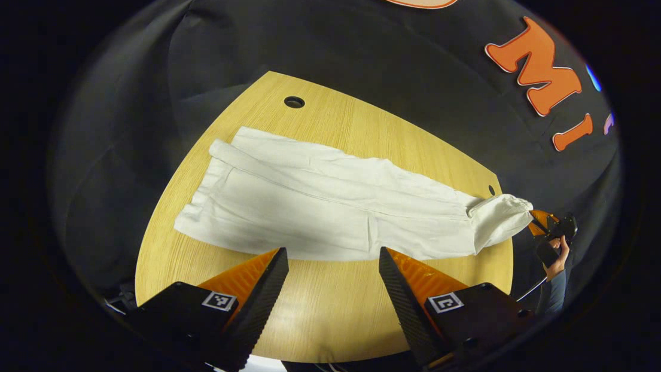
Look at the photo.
**Question:** In this picture, how far from the camera is the surface at (314, 143)? (in mm) No need to be exact.
**Answer:** 435

**Question:** Can you tell if the pale wooden table located at (323, 318) is closer to the camera than the surface at (267, 273)? Reply YES or NO.
**Answer:** NO

**Question:** In the actual world, the surface at (461, 168) is how far from the pale wooden table located at (323, 318)? (in mm) No need to be exact.
**Answer:** 786

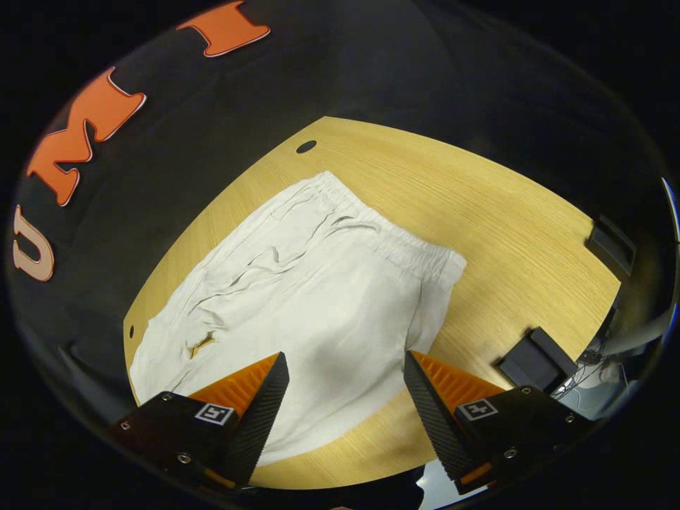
**Question:** In this picture, how far from the camera is the trousers located at (310, 298)? (in mm) No need to be exact.
**Answer:** 247

**Question:** Can you tell if the surface at (236, 102) is closer to the camera than the wooden table located at (508, 233)? Reply YES or NO.
**Answer:** NO

**Question:** In the actual world, the trousers located at (310, 298) is how far from the wooden table located at (508, 233)? (in mm) No need to be exact.
**Answer:** 239

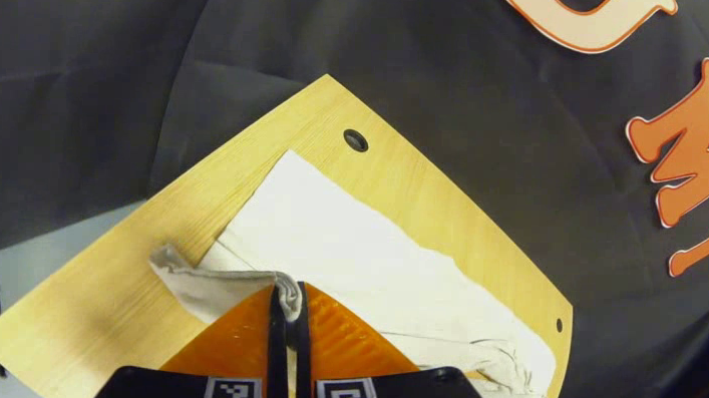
**Question:** In this picture, how far from the camera is the surface at (277, 390)? (in mm) No need to be exact.
**Answer:** 70

**Question:** Can you tell if the surface at (114, 108) is closer to the camera than the surface at (68, 38)? Reply YES or NO.
**Answer:** NO

**Question:** In the actual world, the white trousers located at (371, 265) is how far from the surface at (277, 390)? (in mm) No need to be exact.
**Answer:** 406

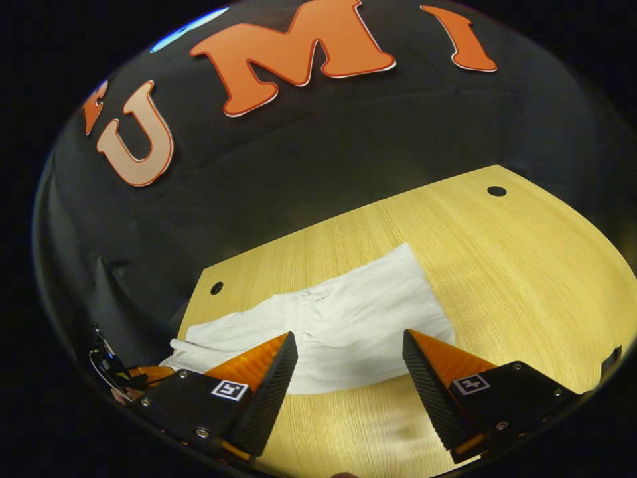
**Question:** In this picture, how far from the camera is the surface at (385, 97)? (in mm) No need to be exact.
**Answer:** 343

**Question:** Can you tell if the trousers located at (348, 319) is closer to the camera than the surface at (268, 146)? Reply YES or NO.
**Answer:** YES

**Question:** In the actual world, the surface at (268, 146) is how far from the trousers located at (348, 319)? (in mm) No need to be exact.
**Answer:** 427

